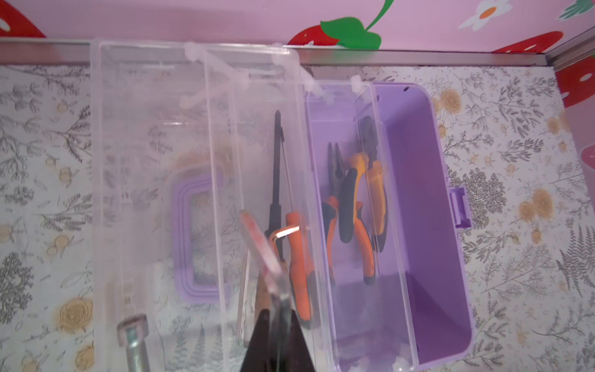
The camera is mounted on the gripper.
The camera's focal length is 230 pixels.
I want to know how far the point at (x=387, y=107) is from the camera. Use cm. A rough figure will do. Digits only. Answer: 29
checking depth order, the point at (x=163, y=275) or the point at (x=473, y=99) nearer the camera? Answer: point at (x=163, y=275)
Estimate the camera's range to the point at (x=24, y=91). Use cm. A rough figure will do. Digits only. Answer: 21
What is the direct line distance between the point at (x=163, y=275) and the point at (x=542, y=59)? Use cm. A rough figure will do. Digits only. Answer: 74
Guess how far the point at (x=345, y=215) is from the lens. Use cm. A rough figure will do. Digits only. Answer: 29
